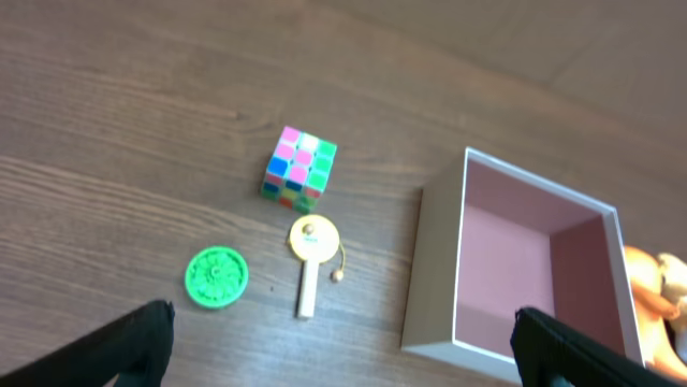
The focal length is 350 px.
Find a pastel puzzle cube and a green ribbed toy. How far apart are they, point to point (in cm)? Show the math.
Pastel puzzle cube: pixel (302, 161), depth ≈ 33.0 cm
Green ribbed toy: pixel (218, 268), depth ≈ 29.9 cm
Offset in the image plane ≈ 11.6 cm
Depth offset = 33.0 - 29.9 = 3.1 cm
Total distance = √(offset in the image plane² + depth offset²) = √(11.6² + 3.1²) = 12.0 cm
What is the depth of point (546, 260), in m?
0.440
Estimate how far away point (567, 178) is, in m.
0.525
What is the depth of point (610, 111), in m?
0.640
